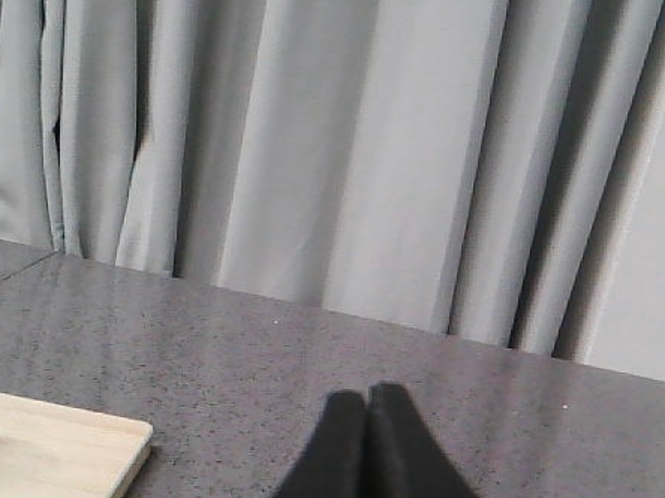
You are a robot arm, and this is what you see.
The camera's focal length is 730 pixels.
camera-nearest of point (500, 419) and point (264, 292): point (500, 419)
more distant of point (47, 91) / point (604, 482): point (47, 91)
camera-to-point (340, 159) distance (meters): 0.757
camera depth of point (313, 241) (meters): 0.769
